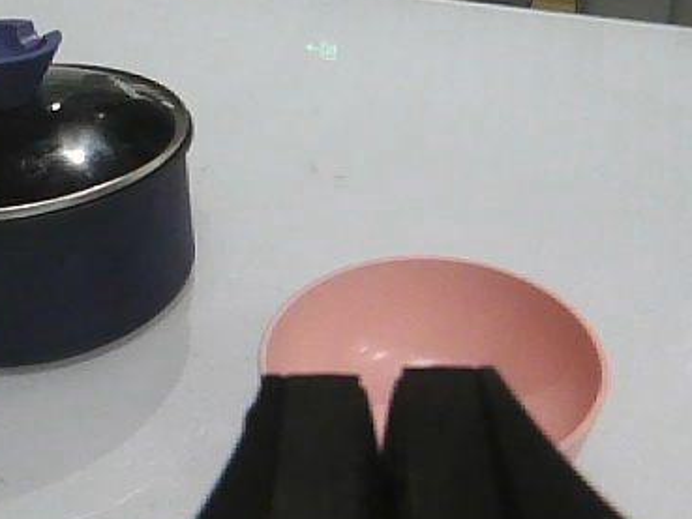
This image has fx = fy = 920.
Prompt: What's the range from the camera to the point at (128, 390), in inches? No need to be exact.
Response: Roughly 17 in from the viewpoint.

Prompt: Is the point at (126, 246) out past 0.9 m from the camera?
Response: No

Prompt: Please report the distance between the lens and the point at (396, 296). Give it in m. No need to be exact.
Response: About 0.42 m from the camera.

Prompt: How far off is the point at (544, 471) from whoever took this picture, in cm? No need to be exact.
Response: About 9 cm.

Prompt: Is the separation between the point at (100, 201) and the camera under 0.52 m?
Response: Yes

